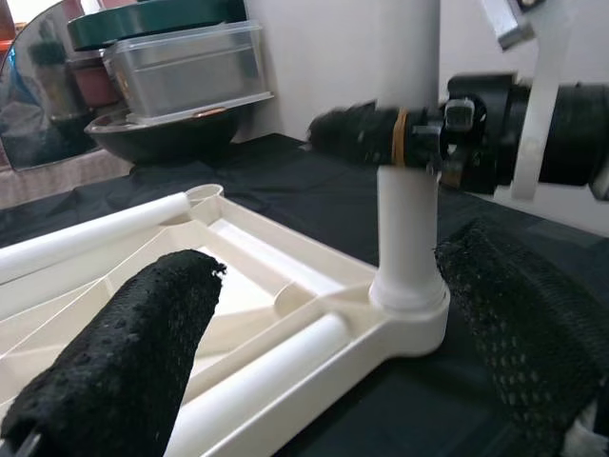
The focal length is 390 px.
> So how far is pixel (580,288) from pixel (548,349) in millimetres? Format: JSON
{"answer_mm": 13}
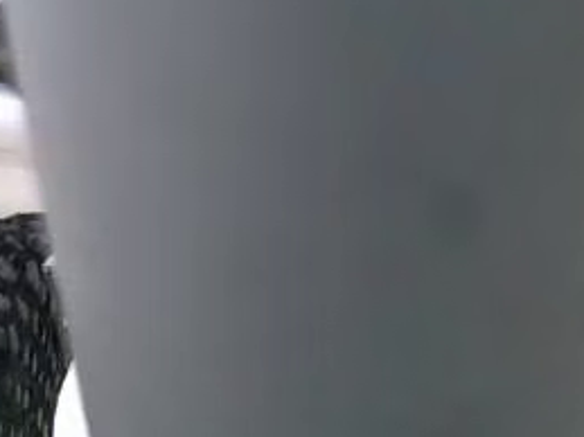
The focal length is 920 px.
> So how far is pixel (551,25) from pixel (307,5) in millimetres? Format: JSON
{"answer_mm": 11}
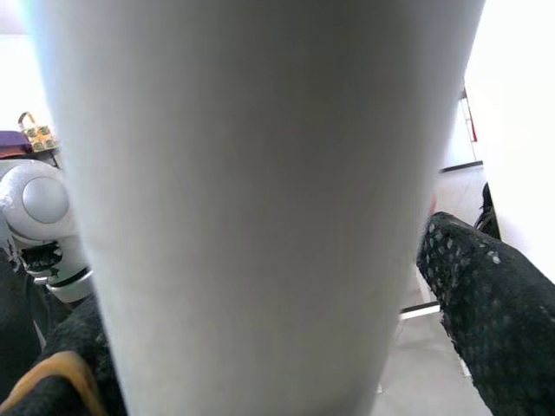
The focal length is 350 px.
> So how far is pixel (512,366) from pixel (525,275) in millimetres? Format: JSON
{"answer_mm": 16}
